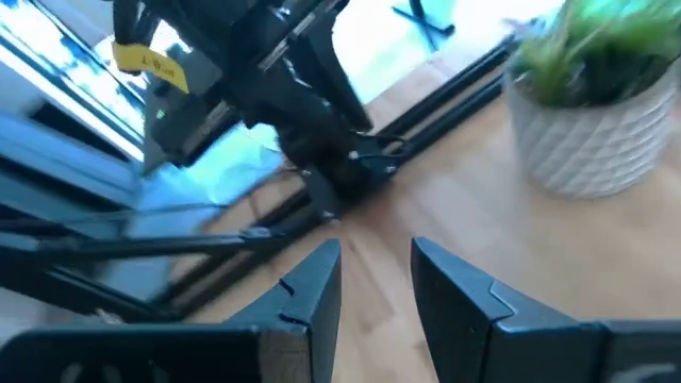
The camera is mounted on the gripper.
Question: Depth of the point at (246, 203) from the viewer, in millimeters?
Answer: 630 mm

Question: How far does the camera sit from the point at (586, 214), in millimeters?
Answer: 351 mm

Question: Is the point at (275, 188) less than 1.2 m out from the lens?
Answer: yes

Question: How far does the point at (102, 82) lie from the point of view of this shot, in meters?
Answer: 2.89 m

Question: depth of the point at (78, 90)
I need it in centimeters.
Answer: 280 cm

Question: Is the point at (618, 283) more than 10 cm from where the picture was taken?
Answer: yes

